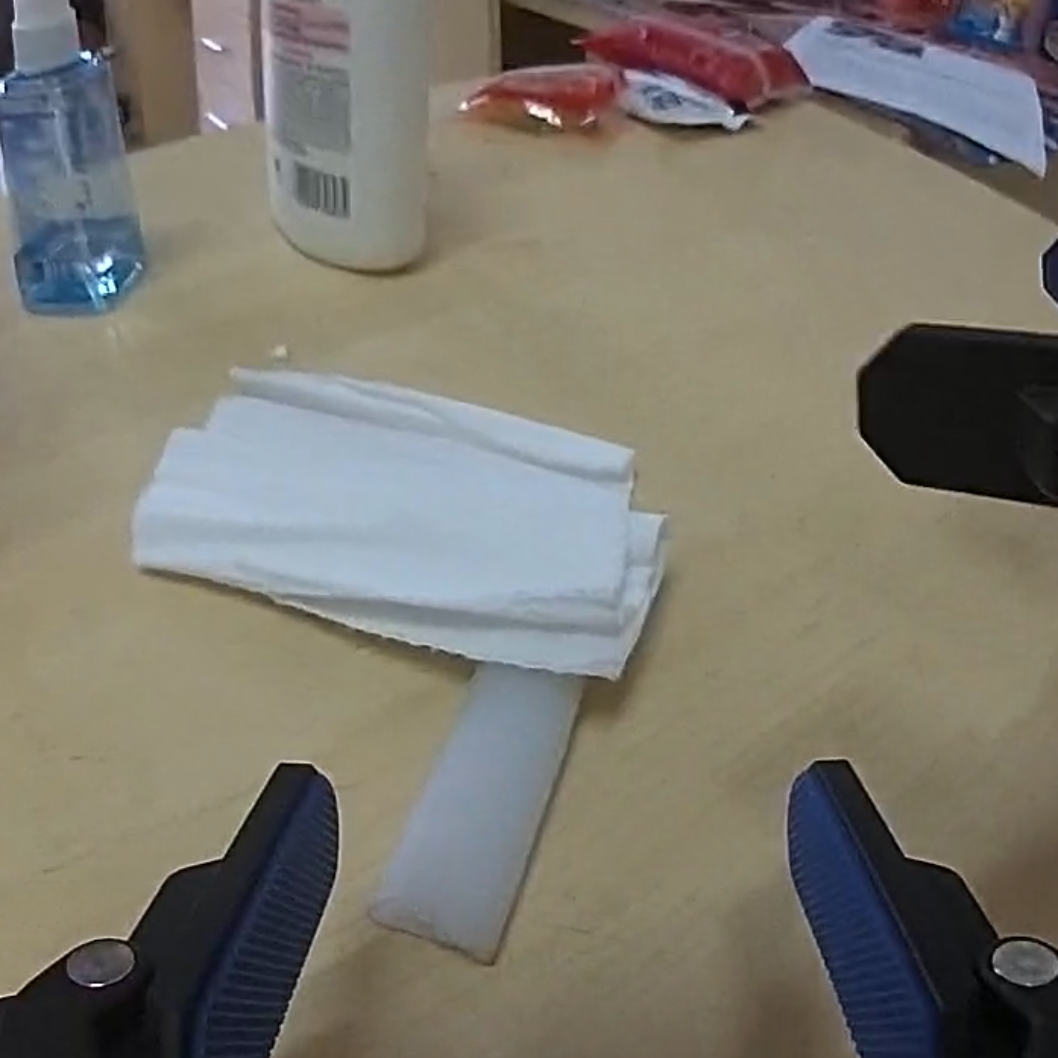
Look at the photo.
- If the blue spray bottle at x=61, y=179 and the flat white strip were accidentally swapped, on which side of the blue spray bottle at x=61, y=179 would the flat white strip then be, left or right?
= left
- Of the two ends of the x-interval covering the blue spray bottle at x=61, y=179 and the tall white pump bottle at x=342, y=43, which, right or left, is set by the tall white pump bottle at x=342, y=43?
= right
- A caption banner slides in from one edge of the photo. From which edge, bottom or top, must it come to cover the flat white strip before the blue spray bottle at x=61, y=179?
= bottom
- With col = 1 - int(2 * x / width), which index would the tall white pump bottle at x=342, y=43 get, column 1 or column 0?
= column 1
